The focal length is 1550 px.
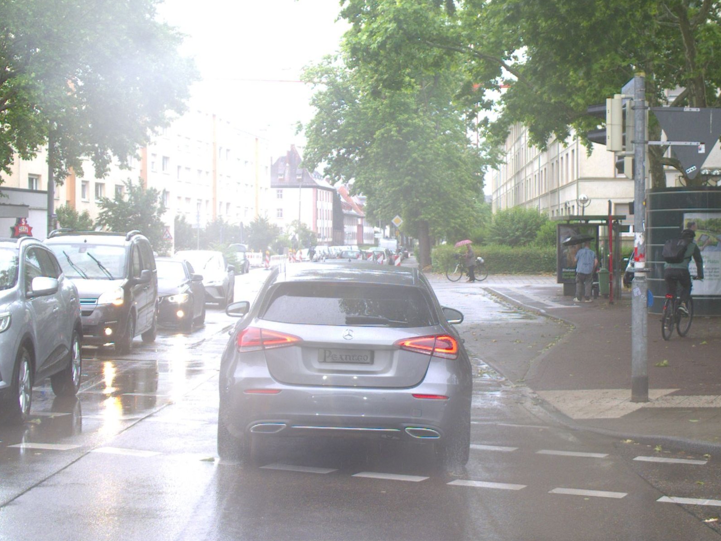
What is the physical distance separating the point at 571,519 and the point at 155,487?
269cm

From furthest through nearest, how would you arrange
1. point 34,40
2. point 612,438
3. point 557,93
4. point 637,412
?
point 34,40, point 557,93, point 637,412, point 612,438

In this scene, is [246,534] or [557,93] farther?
[557,93]

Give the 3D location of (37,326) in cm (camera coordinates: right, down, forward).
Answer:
(-264, 45, 1271)

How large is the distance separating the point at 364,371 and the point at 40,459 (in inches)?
167

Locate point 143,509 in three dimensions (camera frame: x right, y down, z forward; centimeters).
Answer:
(-139, 152, 997)

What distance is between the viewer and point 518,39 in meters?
42.7

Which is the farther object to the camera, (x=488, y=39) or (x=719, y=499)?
(x=488, y=39)

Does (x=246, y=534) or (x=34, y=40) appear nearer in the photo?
(x=246, y=534)

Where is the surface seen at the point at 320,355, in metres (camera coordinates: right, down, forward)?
(-0.26, 0.55, 10.13)

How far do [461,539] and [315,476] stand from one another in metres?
1.02

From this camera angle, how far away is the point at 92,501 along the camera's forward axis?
9582 mm

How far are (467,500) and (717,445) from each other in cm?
338

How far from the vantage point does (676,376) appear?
63.8 ft

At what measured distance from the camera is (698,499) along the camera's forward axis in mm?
10374

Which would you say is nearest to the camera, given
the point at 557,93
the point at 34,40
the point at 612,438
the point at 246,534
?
the point at 246,534

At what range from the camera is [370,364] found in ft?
33.6

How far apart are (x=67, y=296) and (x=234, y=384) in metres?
4.17

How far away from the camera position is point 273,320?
33.4ft

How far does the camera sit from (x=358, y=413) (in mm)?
10074

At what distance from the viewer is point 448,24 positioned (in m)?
39.7

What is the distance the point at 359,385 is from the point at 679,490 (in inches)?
93.0

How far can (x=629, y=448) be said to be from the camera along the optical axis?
1316 cm
